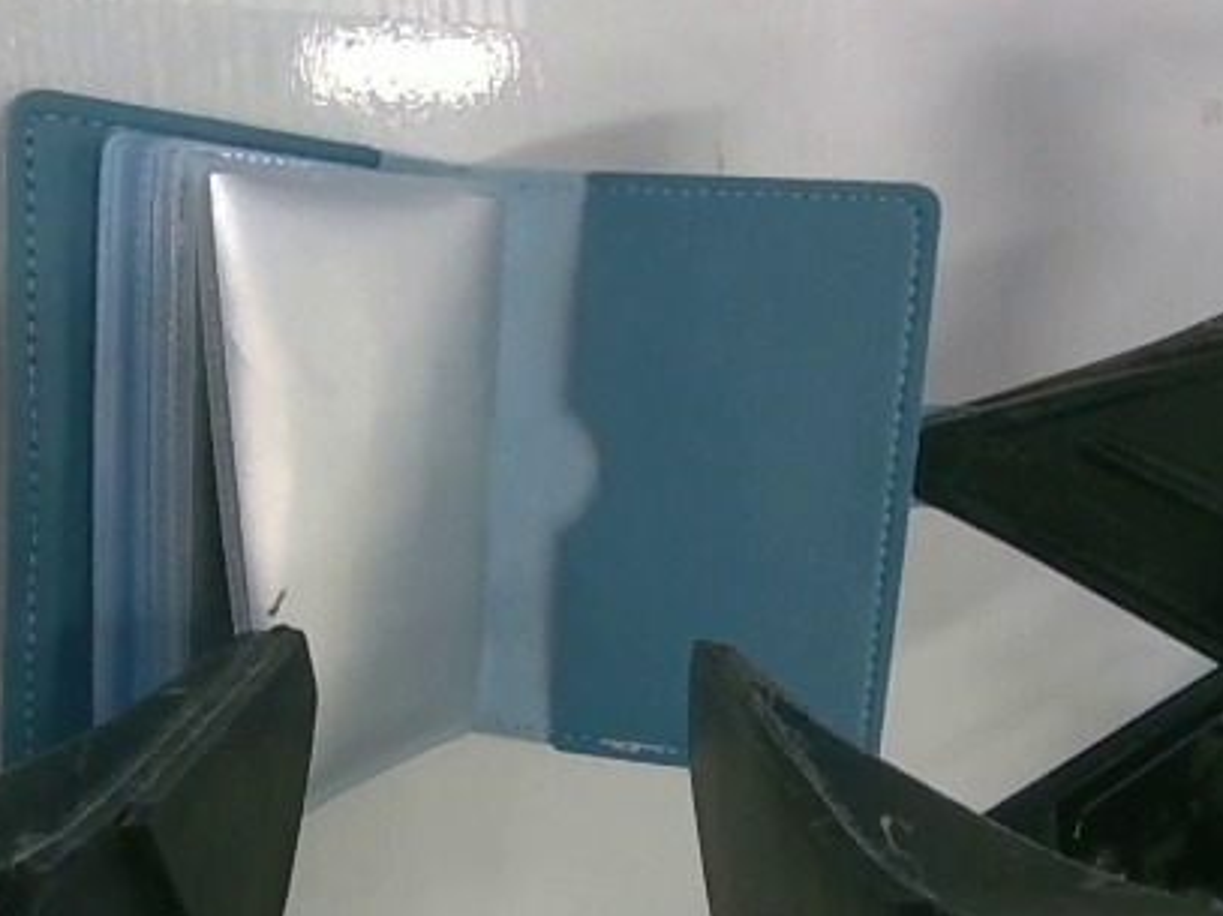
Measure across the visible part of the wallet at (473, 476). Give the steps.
Real span ≈ 13.6 cm
Edges: (9, 426), (902, 523)
Span in the image = √((902 - 9)² + (523 - 426)²) = 898 px
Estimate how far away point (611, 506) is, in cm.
19.8
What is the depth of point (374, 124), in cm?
19.6
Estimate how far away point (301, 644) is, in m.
0.140
